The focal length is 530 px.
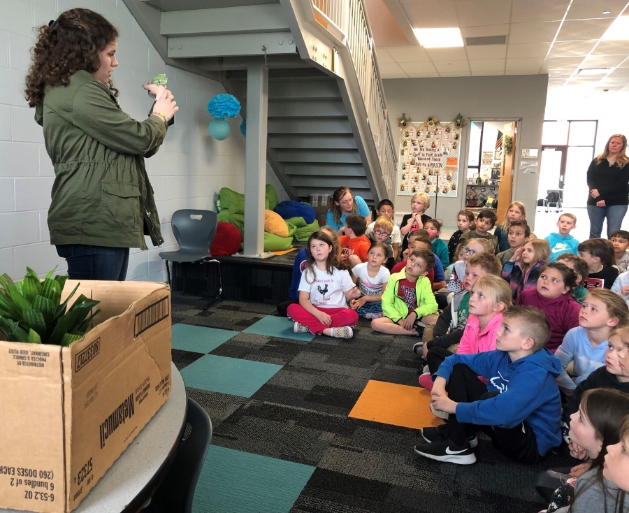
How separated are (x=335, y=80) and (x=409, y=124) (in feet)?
16.3

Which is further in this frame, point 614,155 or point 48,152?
point 614,155

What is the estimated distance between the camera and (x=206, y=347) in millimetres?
3271

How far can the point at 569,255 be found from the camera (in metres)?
3.04

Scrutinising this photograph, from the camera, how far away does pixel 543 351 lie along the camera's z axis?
1.98 meters

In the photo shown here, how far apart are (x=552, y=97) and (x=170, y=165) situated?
1000cm

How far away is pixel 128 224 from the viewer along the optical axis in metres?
2.03

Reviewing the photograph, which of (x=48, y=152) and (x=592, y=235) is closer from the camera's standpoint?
(x=48, y=152)

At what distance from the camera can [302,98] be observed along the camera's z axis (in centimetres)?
543

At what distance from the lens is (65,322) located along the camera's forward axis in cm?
72

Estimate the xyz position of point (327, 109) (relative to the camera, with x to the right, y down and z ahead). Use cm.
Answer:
(13, -153, 547)

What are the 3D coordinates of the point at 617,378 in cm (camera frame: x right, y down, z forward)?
(107, 43, 186)

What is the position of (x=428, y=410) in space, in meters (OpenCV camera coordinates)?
(0.54, 0.72, 2.47)

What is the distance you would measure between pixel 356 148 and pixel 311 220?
1075 mm

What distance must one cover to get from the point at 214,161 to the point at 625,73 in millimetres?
7446

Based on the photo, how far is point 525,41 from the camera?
7.00m

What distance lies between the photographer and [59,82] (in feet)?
5.87

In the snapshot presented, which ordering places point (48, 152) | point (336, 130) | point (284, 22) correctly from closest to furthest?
point (48, 152) < point (284, 22) < point (336, 130)

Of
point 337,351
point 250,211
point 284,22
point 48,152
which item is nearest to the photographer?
point 48,152

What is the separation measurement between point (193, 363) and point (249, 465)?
3.70ft

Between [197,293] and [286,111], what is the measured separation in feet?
7.46

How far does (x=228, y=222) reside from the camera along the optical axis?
5184 mm

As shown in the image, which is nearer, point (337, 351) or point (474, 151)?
point (337, 351)
